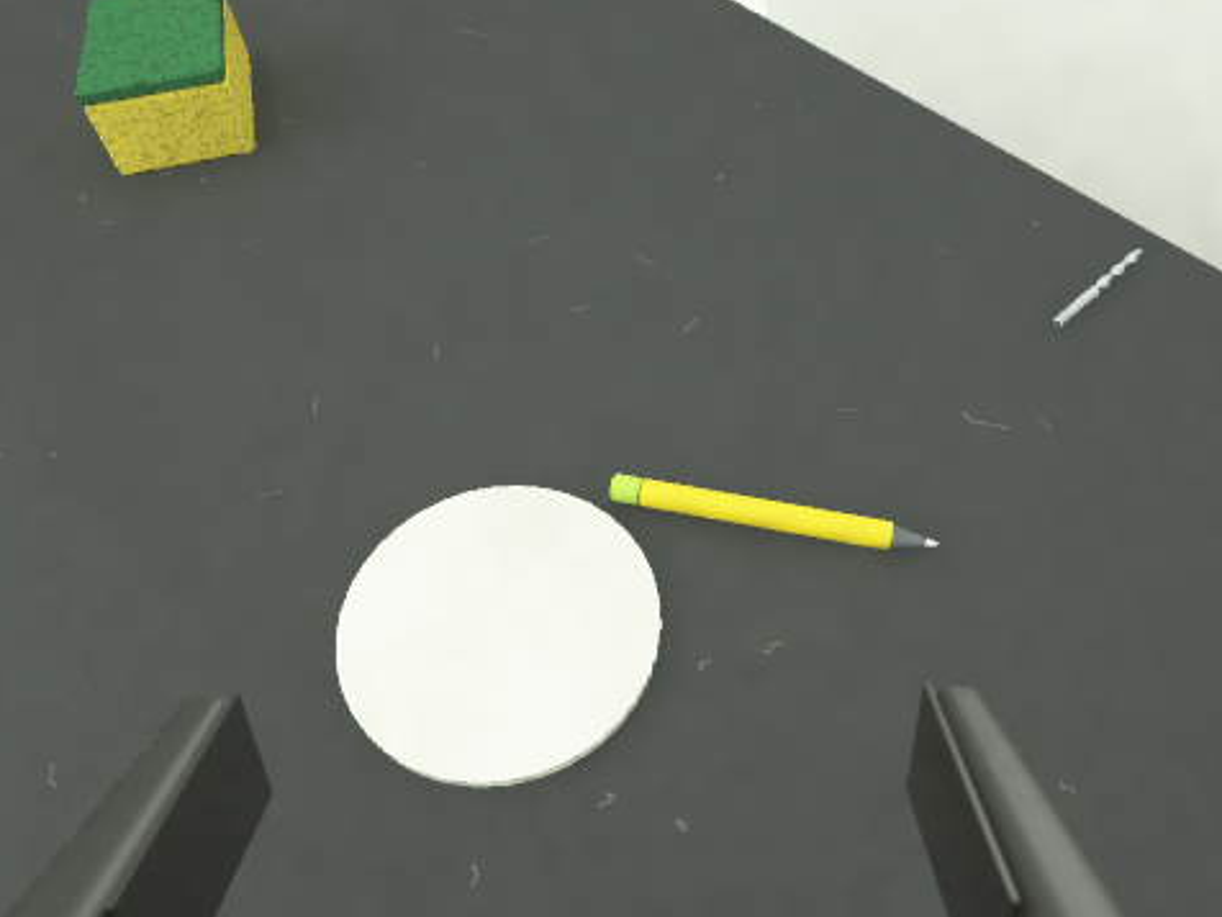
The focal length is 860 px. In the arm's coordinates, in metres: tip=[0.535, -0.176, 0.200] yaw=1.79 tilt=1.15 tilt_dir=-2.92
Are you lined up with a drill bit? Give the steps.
Drill bit: at (1094, 291)
Spot straight below the gripper: (618, 907)
Offset right in the picture ~ 0.166 m
Offset up in the picture ~ 0.195 m
Picture right, in the arm's axes = (cos(yaw), sin(yaw)) = (cos(1.79), sin(1.79)) = (-0.217, 0.976)
Picture up, in the arm's axes = (-sin(yaw), cos(yaw)) = (-0.976, -0.217)
Move = offset right * picture right + offset up * picture up = 0.166 * (-0.217, 0.976) + 0.195 * (-0.976, -0.217) = (-0.226, 0.120) m
Target = tip + move = (0.535, -0.176) + (-0.226, 0.120) = (0.309, -0.056) m
Length of the move = sqrt((-0.226)**2 + 0.120**2) = 0.256 m
Lined up (within 0.02 m)? 0.256 >= 0.02, so no
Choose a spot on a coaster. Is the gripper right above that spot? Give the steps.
Coaster: at (499, 635)
Spot straight below the gripper: (618, 907)
Offset right in the picture ~ -0.033 m
Offset up in the picture ~ 0.065 m
Picture right, in the arm's axes = (cos(yaw), sin(yaw)) = (cos(1.79), sin(1.79)) = (-0.217, 0.976)
Picture up, in the arm's axes = (-sin(yaw), cos(yaw)) = (-0.976, -0.217)
Move = offset right * picture right + offset up * picture up = -0.033 * (-0.217, 0.976) + 0.065 * (-0.976, -0.217) = (-0.056, -0.046) m
Target = tip + move = (0.535, -0.176) + (-0.056, -0.046) = (0.479, -0.222) m
Length of the move = sqrt((-0.056)**2 + (-0.046)**2) = 0.072 m
Lined up (within 0.02 m)? 0.072 >= 0.02, so no
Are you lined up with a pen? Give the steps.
Pen: at (763, 515)
Spot straight below the gripper: (618, 907)
Offset right in the picture ~ 0.041 m
Offset up in the picture ~ 0.101 m
Picture right, in the arm's axes = (cos(yaw), sin(yaw)) = (cos(1.79), sin(1.79)) = (-0.217, 0.976)
Picture up, in the arm's axes = (-sin(yaw), cos(yaw)) = (-0.976, -0.217)
Move = offset right * picture right + offset up * picture up = 0.041 * (-0.217, 0.976) + 0.101 * (-0.976, -0.217) = (-0.107, 0.018) m
Target = tip + move = (0.535, -0.176) + (-0.107, 0.018) = (0.428, -0.158) m
Length of the move = sqrt((-0.107)**2 + 0.018**2) = 0.109 m
Lined up (within 0.02 m)? 0.109 >= 0.02, so no
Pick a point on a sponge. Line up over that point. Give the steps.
Sponge: at (165, 78)
Spot straight below the gripper: (618, 907)
Offset right in the picture ~ -0.184 m
Offset up in the picture ~ 0.293 m
Picture right, in the arm's axes = (cos(yaw), sin(yaw)) = (cos(1.79), sin(1.79)) = (-0.217, 0.976)
Picture up, in the arm's axes = (-sin(yaw), cos(yaw)) = (-0.976, -0.217)
Move = offset right * picture right + offset up * picture up = -0.184 * (-0.217, 0.976) + 0.293 * (-0.976, -0.217) = (-0.246, -0.243) m
Target = tip + move = (0.535, -0.176) + (-0.246, -0.243) = (0.289, -0.419) m
Length of the move = sqrt((-0.246)**2 + (-0.243)**2) = 0.346 m
Lined up before the move (within 0.02 m)? 0.346 >= 0.02, so no
